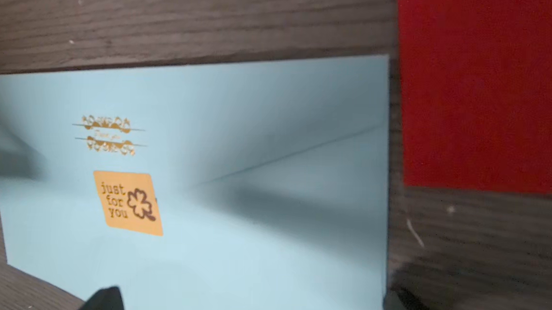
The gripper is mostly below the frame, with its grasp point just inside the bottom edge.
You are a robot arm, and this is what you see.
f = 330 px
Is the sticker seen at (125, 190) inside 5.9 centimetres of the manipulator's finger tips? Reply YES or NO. NO
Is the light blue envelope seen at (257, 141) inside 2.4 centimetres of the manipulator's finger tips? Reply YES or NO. NO
